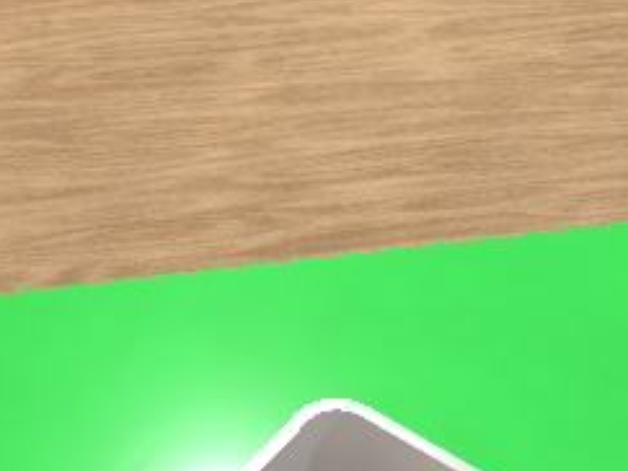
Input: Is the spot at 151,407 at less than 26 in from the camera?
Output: yes
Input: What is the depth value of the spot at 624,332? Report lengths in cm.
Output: Maybe 30.2 cm.
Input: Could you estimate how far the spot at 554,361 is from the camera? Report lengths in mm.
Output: Its depth is about 290 mm.
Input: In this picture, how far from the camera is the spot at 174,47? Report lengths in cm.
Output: 52.3 cm.
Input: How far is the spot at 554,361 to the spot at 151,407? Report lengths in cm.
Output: Just about 13.1 cm.
